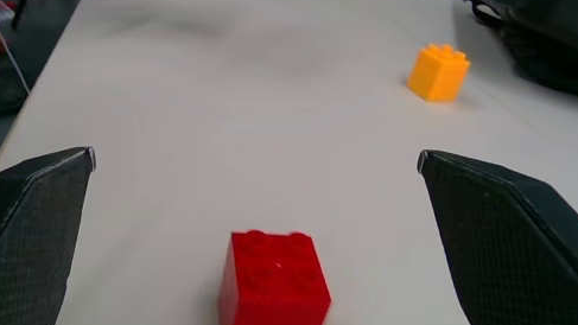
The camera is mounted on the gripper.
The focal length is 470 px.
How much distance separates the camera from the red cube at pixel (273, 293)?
15.6 cm
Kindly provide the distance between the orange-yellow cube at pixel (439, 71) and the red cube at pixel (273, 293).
31.4 cm
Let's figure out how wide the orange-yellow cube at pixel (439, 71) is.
4.5 cm
